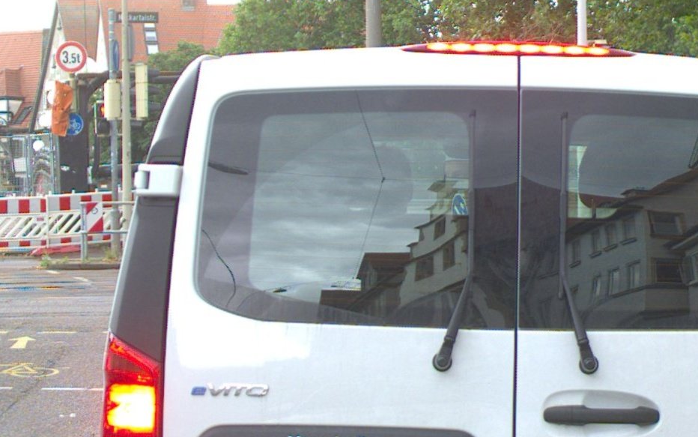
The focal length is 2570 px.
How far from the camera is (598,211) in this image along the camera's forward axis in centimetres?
547

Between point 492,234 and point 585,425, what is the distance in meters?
0.44

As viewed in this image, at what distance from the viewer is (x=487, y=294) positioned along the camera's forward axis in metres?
5.39

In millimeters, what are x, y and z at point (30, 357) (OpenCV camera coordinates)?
(-2584, 1120, 20979)

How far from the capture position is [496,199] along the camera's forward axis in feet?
18.1

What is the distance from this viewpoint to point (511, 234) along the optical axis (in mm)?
5420

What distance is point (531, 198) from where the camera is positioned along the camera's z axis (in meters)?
5.44

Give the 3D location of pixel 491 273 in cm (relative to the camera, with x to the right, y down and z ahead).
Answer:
(30, 12, 543)

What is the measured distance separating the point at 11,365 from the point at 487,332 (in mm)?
14917

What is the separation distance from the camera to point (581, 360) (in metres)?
5.41

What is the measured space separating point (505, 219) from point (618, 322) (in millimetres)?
328

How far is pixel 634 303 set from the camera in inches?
215

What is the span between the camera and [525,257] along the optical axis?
5412 millimetres

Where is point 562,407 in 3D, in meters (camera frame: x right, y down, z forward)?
(0.45, 0.40, 5.41)

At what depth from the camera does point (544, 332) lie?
5443 mm

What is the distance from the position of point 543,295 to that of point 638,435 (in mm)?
358
